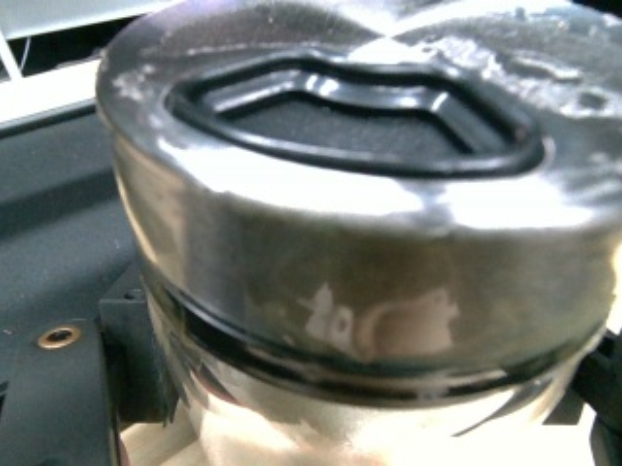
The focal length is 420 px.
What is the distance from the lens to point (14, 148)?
0.712 ft

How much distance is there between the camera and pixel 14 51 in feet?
4.871

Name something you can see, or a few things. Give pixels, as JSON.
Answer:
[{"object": "steel-lidded jar", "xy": [372, 222]}]

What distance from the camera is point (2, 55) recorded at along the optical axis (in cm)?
140.3

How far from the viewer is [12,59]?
143.6 centimetres
